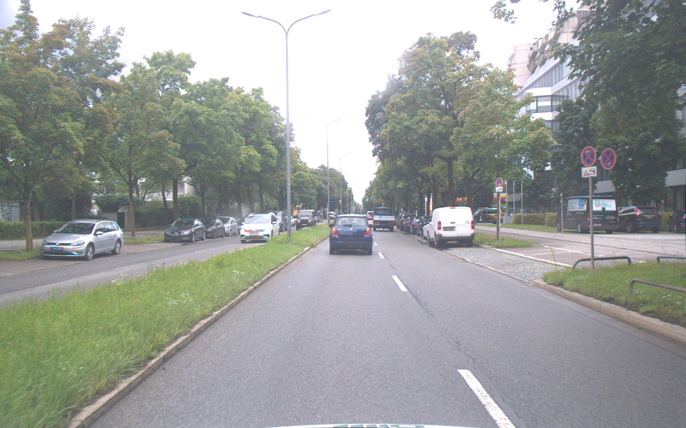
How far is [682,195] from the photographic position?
149 ft

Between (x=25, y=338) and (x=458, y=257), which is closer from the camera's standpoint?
(x=25, y=338)

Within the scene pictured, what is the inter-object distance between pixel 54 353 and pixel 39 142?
2499cm

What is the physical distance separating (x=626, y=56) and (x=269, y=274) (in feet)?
28.0

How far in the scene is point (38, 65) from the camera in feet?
70.9

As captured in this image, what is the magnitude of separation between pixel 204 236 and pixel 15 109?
17874mm

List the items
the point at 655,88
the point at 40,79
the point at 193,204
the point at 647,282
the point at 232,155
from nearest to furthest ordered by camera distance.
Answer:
the point at 655,88
the point at 647,282
the point at 40,79
the point at 232,155
the point at 193,204

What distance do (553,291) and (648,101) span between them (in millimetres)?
3942

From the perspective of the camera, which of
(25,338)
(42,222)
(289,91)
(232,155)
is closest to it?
(25,338)

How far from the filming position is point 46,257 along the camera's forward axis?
2238cm

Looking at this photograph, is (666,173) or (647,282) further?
(666,173)

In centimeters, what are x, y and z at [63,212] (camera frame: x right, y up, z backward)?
(-2288, -18, -4622)

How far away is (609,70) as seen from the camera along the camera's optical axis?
10.7m

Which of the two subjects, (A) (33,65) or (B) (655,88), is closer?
(B) (655,88)

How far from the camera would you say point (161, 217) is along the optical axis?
5833cm

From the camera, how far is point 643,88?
39.0 feet

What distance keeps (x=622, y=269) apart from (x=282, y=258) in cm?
876

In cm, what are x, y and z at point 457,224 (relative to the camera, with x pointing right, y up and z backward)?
(530, -67, -2815)

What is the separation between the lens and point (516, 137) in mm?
29046

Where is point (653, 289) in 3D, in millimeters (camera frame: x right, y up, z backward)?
(5369, -1322, -10165)

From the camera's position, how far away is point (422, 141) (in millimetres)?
39675

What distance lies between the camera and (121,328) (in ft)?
19.0

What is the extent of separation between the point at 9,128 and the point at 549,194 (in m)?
58.1
